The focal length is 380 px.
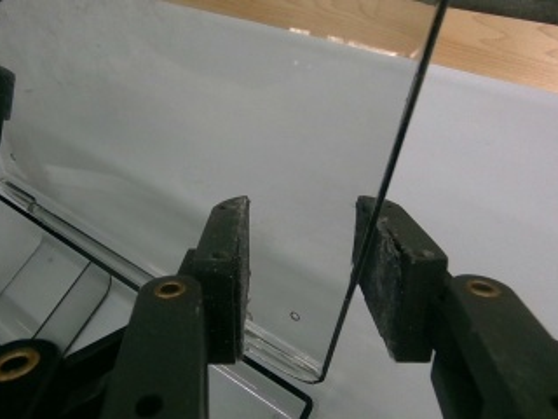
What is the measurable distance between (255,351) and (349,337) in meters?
0.06

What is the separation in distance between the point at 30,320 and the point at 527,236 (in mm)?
250

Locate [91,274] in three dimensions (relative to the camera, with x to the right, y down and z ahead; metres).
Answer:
(-0.101, 0.035, 0.203)

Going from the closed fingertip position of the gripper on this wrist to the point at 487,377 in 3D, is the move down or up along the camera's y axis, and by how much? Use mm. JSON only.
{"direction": "down", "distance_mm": 16}

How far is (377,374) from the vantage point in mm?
158

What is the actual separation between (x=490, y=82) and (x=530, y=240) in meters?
0.10

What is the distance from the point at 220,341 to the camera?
72 mm

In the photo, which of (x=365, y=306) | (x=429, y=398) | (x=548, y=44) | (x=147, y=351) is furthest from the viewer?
(x=548, y=44)

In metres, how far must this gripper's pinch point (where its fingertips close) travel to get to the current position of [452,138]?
0.13

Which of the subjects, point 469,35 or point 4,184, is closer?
point 4,184

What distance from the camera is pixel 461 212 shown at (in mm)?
184

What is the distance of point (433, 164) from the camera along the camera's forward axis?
7.82 inches

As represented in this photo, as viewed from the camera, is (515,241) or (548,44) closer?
(515,241)

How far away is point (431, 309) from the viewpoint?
0.232 ft

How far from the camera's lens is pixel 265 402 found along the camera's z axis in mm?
159

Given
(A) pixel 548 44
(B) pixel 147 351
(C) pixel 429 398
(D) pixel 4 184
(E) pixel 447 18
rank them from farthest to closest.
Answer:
(E) pixel 447 18 > (A) pixel 548 44 > (D) pixel 4 184 > (C) pixel 429 398 > (B) pixel 147 351

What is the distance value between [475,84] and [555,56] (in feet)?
0.24

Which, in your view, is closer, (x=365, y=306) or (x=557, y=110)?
(x=365, y=306)

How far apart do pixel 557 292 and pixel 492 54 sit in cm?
16.8

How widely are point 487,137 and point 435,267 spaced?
0.16 m

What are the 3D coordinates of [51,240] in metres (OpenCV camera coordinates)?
(-0.134, 0.018, 0.220)

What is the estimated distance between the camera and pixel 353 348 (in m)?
0.16

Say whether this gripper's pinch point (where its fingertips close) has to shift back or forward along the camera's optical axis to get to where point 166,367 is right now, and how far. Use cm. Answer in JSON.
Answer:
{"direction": "back", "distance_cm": 6.3}

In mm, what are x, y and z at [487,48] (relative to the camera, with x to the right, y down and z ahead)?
(141, -109, 256)

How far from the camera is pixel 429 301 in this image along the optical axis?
7.1 centimetres

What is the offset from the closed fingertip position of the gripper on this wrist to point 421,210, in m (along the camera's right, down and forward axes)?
(0.063, -0.006, 0.076)

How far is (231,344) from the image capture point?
0.238ft
